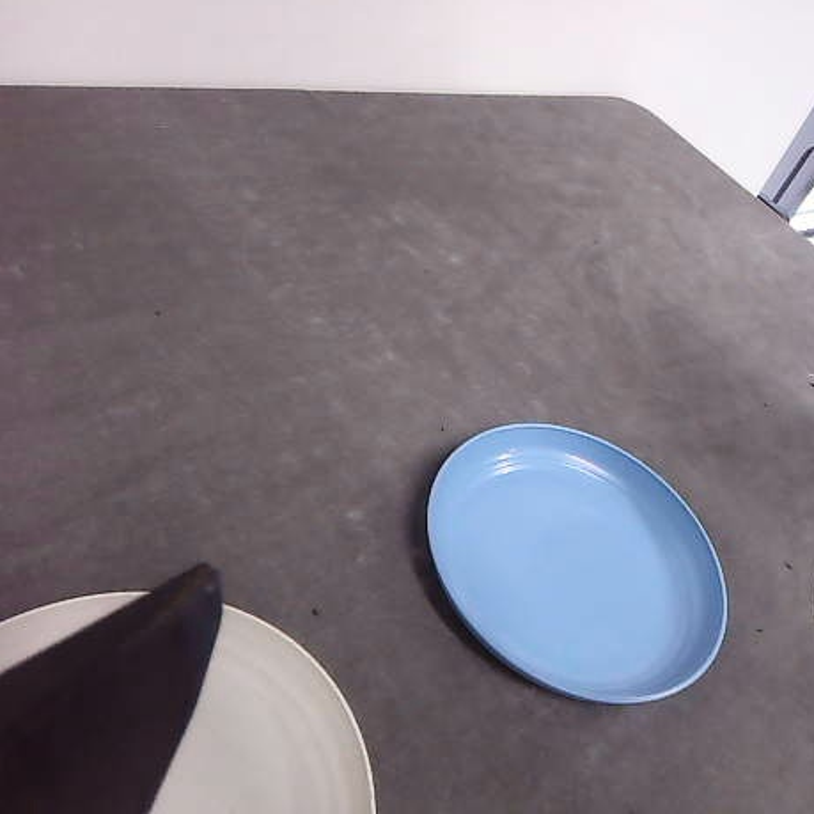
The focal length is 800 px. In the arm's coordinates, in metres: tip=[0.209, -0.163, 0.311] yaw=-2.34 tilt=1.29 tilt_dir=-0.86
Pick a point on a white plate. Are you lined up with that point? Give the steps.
White plate: at (298, 743)
Spot straight below the gripper: below the picture
Gap right in the picture ≈ -0.018 m
Gap up in the picture ≈ 0.115 m
Picture right, in the arm's axes = (cos(yaw), sin(yaw)) = (cos(-2.34), sin(-2.34)) = (-0.696, -0.718)
Picture up, in the arm's axes = (-sin(yaw), cos(yaw)) = (0.718, -0.696)
Move = gap right × picture right + gap up × picture up = -0.018 × (-0.696, -0.718) + 0.115 × (0.718, -0.696) = (0.095, -0.067) m
New position = tip + move = (0.209, -0.163) + (0.095, -0.067) = (0.304, -0.230) m
Length of the move = √(0.095² + (-0.067)²) = 0.116 m
Lined up (within 0.02 m)? 0.116 ≥ 0.02, so no
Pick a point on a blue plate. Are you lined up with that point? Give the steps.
Blue plate: at (579, 557)
Spot straight below the gripper: below the picture
Gap right in the picture ≈ 0.126 m
Gap up in the picture ≈ 0.260 m
Picture right, in the arm's axes = (cos(yaw), sin(yaw)) = (cos(-2.34), sin(-2.34)) = (-0.696, -0.718)
Picture up, in the arm's axes = (-sin(yaw), cos(yaw)) = (0.718, -0.696)
Move = gap right × picture right + gap up × picture up = 0.126 × (-0.696, -0.718) + 0.260 × (0.718, -0.696) = (0.099, -0.271) m
New position = tip + move = (0.209, -0.163) + (0.099, -0.271) = (0.308, -0.434) m
Length of the move = √(0.099² + (-0.271)²) = 0.289 m
Lined up (within 0.02 m)? 0.289 ≥ 0.02, so no
